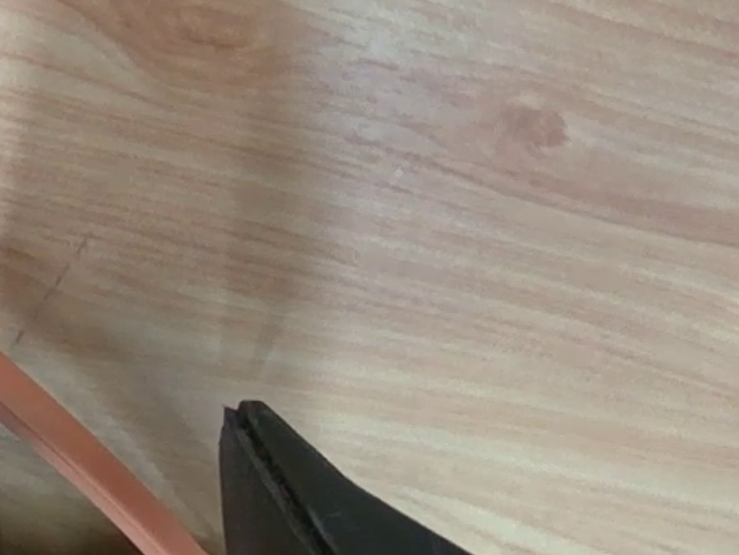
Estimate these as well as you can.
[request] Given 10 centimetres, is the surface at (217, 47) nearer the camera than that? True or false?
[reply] false
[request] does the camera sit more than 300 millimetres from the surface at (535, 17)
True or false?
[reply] false
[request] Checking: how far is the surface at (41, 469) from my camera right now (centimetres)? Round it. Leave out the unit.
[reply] 16
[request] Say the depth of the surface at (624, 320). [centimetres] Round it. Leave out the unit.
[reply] 17
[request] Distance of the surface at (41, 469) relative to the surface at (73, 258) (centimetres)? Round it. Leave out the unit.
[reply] 4
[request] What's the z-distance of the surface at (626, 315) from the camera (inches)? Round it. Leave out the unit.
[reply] 7
